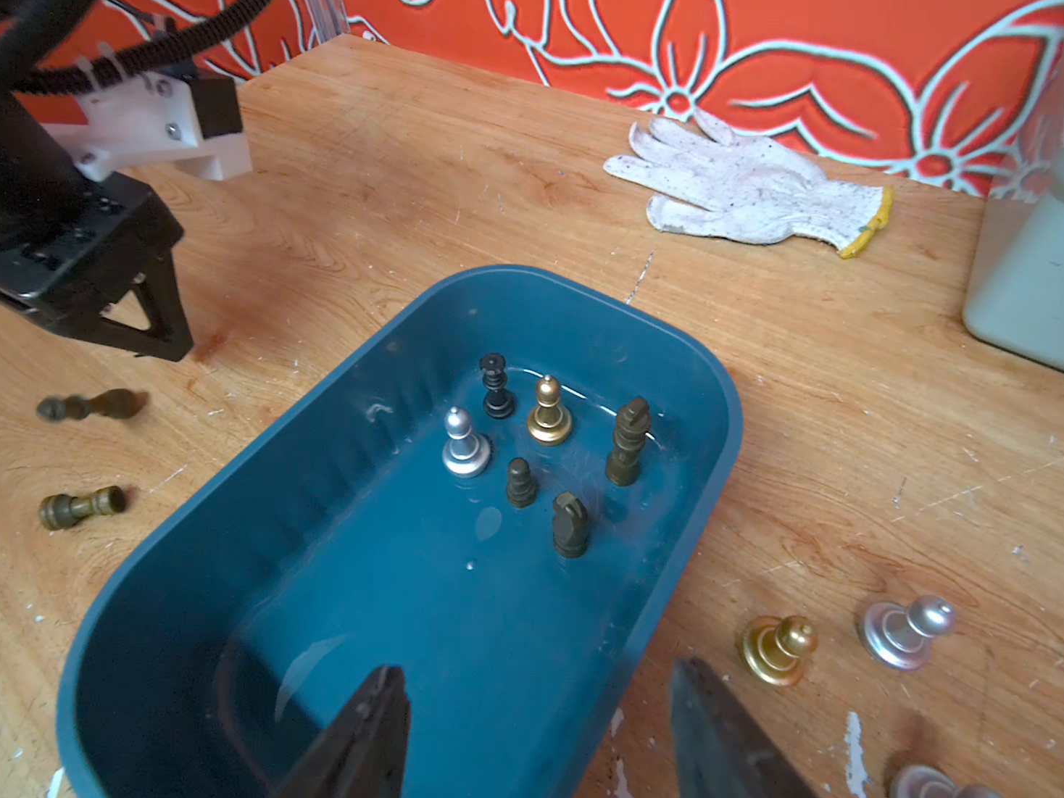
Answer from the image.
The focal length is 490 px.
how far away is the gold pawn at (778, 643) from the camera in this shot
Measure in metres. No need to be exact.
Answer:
0.18
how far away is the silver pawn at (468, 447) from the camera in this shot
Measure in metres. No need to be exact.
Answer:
0.25
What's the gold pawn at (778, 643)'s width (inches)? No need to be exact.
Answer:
1
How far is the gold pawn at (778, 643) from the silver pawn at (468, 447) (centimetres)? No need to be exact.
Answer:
16
